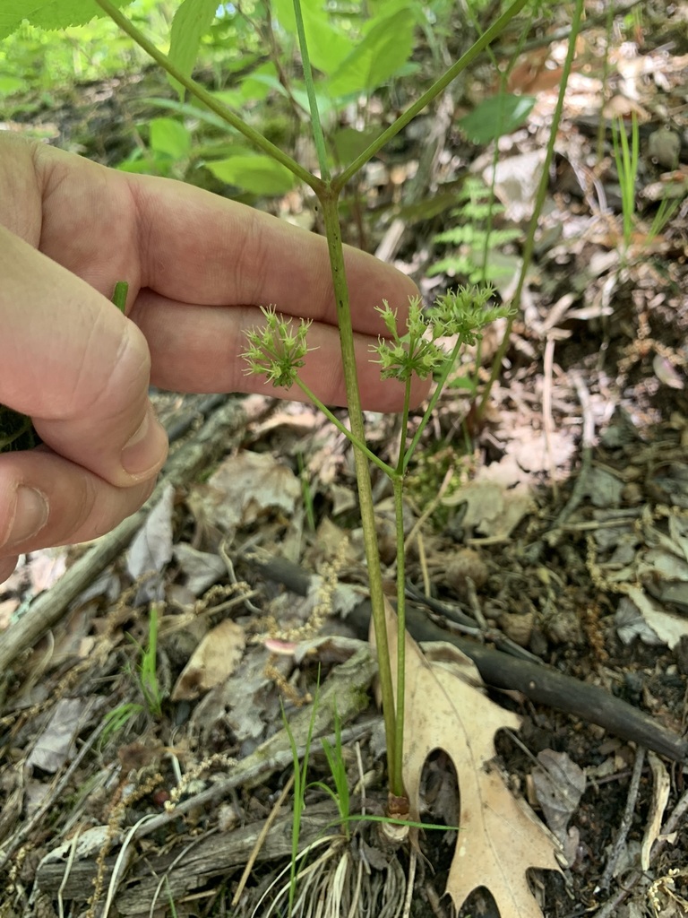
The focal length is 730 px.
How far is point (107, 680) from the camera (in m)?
0.304
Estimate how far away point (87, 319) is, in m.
0.175
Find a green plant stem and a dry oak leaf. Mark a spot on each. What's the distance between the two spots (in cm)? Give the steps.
Green plant stem: at (360, 475), depth: about 21.8 cm
Dry oak leaf: at (480, 782), depth: about 23.6 cm
Gap in the image plane: about 10.7 cm
Depth gap = 23.6 - 21.8 = 1.8 cm
Total distance = sqrt(gap in the image plane^2 + depth gap^2) = sqrt(10.7^2 + 1.8^2) = 10.9 cm
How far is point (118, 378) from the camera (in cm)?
18.5
